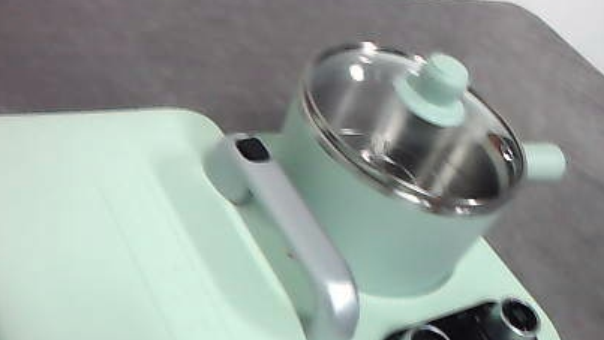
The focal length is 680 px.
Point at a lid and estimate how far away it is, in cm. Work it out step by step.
Position in the image: (399, 117)
Opposite edges: (320, 55), (509, 188)
Size in pixels = √((509 - 320)² + (188 - 55)²) = 231 px
True size ≈ 15.0 cm
Distance from the camera = focal length × true size / size in pixels = 680 × 15.0 / 231 = 44.2 cm
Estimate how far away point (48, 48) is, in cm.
57.2
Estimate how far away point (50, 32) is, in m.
0.589
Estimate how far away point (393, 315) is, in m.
0.433
